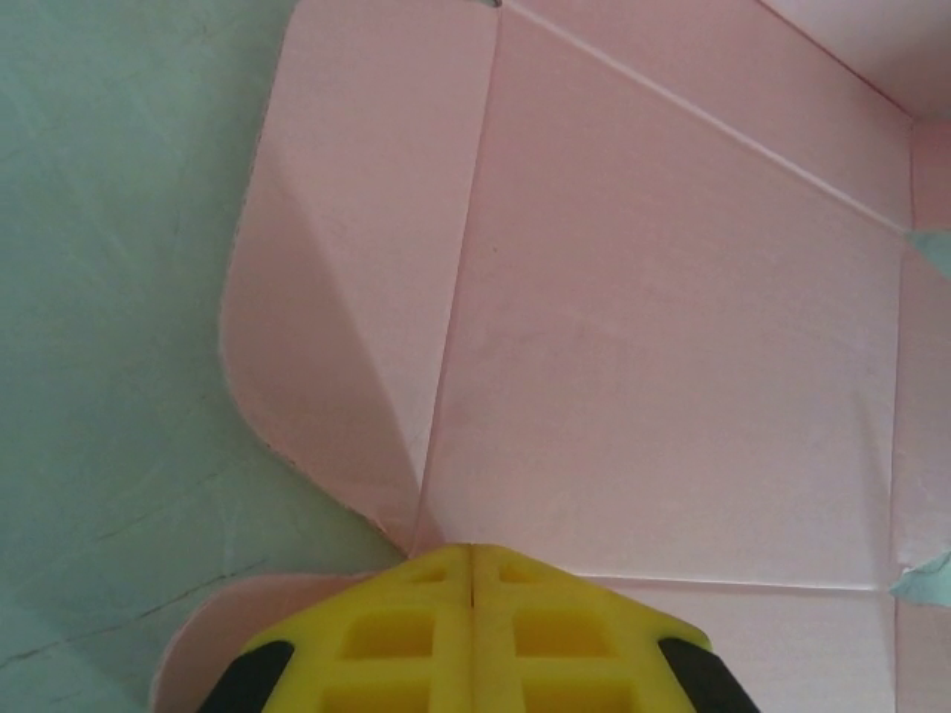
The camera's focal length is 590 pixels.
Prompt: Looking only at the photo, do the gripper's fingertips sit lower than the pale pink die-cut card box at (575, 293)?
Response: yes

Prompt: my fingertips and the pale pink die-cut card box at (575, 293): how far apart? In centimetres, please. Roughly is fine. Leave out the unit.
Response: 6

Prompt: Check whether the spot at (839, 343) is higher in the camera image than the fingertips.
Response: yes

